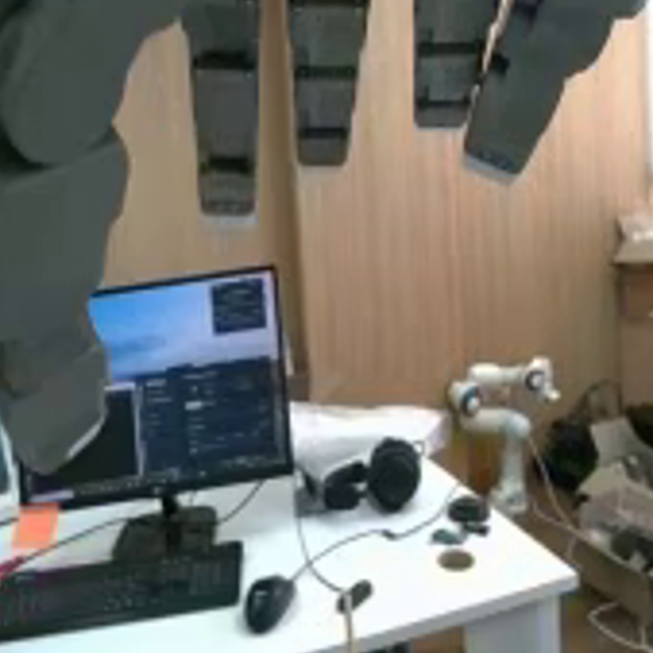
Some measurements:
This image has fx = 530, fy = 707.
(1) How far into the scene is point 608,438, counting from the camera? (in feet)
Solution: ~8.1 ft
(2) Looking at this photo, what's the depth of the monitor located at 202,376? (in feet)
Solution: ~3.4 ft
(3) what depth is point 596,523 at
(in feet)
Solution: ~7.1 ft
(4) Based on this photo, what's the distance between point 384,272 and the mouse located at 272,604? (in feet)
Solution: ~6.7 ft
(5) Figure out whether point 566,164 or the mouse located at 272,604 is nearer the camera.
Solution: the mouse located at 272,604
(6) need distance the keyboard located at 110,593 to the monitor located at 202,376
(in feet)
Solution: ~1.1 ft
